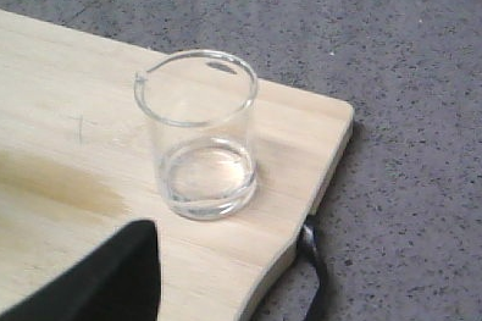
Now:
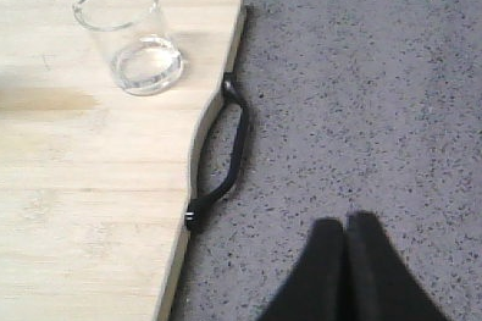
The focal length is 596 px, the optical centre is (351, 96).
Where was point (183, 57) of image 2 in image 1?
[258, 177]
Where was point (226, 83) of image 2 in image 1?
[306, 231]
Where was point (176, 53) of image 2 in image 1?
[251, 169]
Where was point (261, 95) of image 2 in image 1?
[348, 262]
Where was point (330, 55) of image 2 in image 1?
[455, 227]
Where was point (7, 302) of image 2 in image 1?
out of view
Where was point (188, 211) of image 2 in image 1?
out of view
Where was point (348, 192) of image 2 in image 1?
out of view
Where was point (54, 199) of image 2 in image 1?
out of view
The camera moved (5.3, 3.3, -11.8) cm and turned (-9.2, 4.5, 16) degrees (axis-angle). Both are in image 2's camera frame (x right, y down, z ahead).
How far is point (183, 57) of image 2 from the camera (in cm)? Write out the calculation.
Same point in image 1: (258, 177)
Lens distortion: small
Corrected for the turn = (258, 177) rotated by (9.2, -4.5, -16) degrees = (224, 111)
Disparity in y = 111 - 57 = 54 px
Pixels from centre = 111 - 96 = 15 px
Depth = (focal length * move down - pixels from centre * move ahead) / disparity = (596 * 3.3 - 15 * (-11.8)) / 54 = (1966.8 - (-177)) / 54 = 2143.8 / 54 = 39.7 cm
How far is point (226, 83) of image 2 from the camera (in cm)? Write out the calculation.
Same point in image 1: (306, 231)
Lens distortion: small
Corrected for the turn = (306, 231) rotated by (9.2, -4.5, -16) degrees = (286, 148)
Disparity in y = 148 - 83 = 65 px
Pixels from centre = 148 - 96 = 52 px
Depth = (focal length * move down - pixels from centre * move ahead) / disparity = (596 * 3.3 - 52 * (-11.8)) / 65 = (1966.8 - (-613.6)) / 65 = 2580.4 / 65 = 39.7 cm
